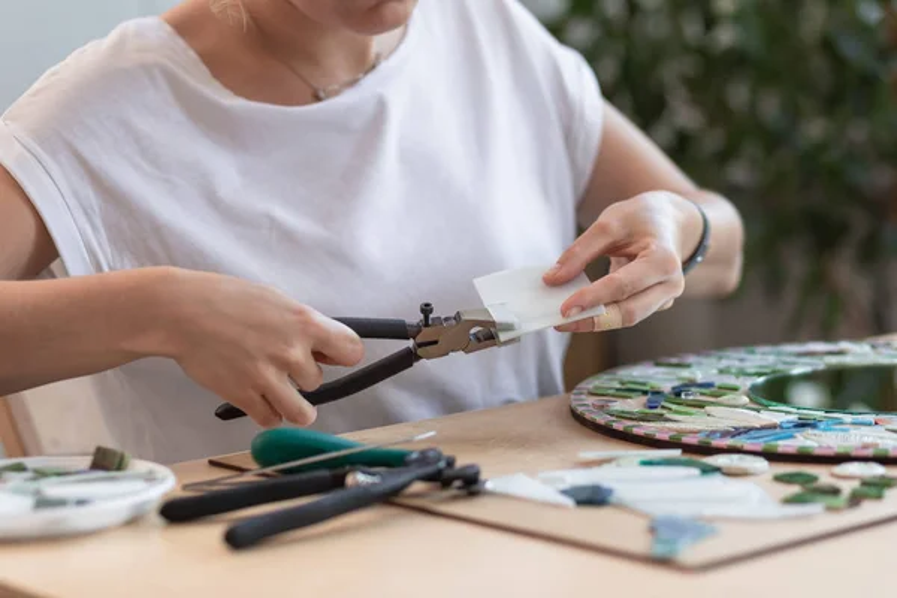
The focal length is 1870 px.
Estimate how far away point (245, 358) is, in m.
1.130
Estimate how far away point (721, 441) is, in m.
1.121
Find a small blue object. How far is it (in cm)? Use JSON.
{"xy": [676, 535], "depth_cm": 95.6}
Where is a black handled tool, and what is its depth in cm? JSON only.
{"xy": [313, 485], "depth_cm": 102.9}
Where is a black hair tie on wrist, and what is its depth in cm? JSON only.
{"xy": [701, 244], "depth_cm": 145.4}
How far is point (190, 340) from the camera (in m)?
1.139
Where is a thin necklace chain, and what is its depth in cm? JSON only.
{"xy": [334, 87], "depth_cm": 147.7}
